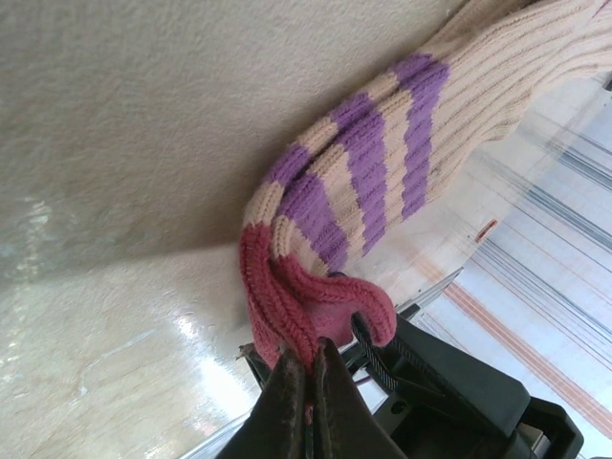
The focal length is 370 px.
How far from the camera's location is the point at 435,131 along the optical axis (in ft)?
0.389

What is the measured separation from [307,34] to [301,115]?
18mm

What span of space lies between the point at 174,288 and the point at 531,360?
28.45 inches

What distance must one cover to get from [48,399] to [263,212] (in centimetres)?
7.2

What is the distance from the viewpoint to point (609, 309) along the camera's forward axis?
55.8 cm

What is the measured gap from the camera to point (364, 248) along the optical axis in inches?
5.80

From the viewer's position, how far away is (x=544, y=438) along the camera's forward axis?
14.4cm

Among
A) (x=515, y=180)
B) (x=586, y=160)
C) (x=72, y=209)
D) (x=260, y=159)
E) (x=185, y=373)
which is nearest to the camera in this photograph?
(x=72, y=209)

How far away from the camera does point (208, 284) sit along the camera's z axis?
0.353 ft

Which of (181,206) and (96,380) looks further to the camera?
(96,380)

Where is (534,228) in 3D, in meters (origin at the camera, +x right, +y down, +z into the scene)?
(0.379, 0.002, 0.604)

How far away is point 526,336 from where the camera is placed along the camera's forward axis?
637mm

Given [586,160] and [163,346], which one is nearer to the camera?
[163,346]

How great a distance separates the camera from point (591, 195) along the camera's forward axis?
55.0 centimetres

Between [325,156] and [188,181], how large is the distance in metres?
0.032

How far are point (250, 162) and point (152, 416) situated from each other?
4.67 inches

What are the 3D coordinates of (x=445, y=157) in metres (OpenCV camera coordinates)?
(0.054, -0.026, 0.141)

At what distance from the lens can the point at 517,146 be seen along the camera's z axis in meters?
0.283

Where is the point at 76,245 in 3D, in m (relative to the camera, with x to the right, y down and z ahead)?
(-0.041, 0.003, 0.067)

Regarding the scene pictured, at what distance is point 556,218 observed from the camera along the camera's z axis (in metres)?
0.582

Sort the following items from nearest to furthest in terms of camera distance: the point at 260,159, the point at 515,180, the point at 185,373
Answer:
the point at 260,159 → the point at 185,373 → the point at 515,180

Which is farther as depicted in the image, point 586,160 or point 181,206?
point 586,160

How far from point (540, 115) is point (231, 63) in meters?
0.274
